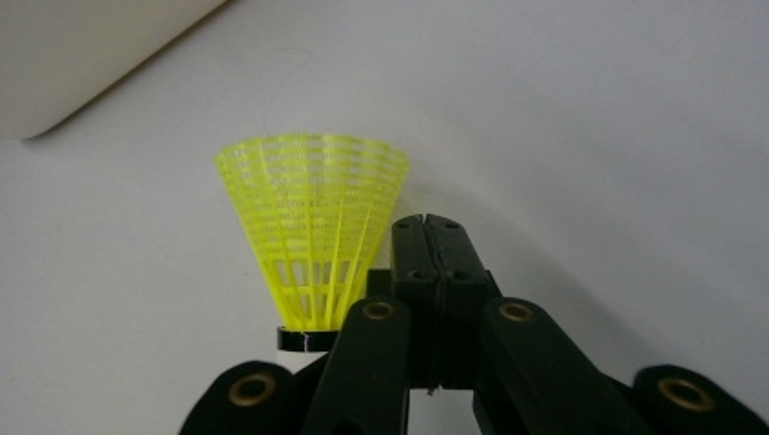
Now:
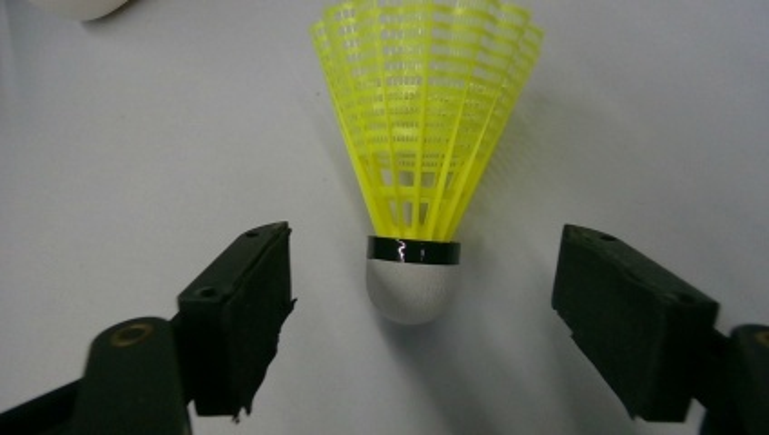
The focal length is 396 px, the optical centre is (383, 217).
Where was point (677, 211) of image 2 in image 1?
[533, 277]
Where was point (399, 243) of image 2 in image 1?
[303, 336]
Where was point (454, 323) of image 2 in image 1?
hidden
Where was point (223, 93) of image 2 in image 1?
[154, 200]
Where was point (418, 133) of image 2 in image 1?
[306, 243]
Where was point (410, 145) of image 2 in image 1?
[302, 253]
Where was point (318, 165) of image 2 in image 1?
[240, 262]
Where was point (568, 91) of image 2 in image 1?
[444, 181]
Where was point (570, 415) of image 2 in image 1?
out of view
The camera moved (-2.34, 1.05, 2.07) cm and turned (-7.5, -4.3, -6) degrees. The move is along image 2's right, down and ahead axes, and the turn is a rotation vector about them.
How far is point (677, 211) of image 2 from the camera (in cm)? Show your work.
In image 1: (533, 277)
Lens distortion: small
With the camera's turn undone = (533, 277) rotated by (7.5, 4.3, 6) degrees = (561, 243)
Shift in x = 561 − 677 = -116 px
Pixels from centre = 561 − 383 = 178 px
Depth = (focal length × move right − pixels from centre × move ahead) ÷ shift = (396 × (-2.34) − 178 × 2.07) ÷ (-116) = (-926.64 − 368.46) ÷ (-116) = -1295.1 ÷ (-116) = 11.2 cm
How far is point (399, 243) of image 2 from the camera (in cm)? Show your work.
In image 1: (303, 336)
Lens distortion: small
With the camera's turn undone = (303, 336) rotated by (7.5, 4.3, 6) degrees = (327, 273)
Shift in x = 327 − 399 = -72 px
Pixels from centre = 327 − 383 = -56 px
Depth = (focal length × move right − pixels from centre × move ahead) ÷ shift = (396 × (-2.34) − (-56) × 2.07) ÷ (-72) = (-926.64 − (-115.92)) ÷ (-72) = -810.72 ÷ (-72) = 11.3 cm
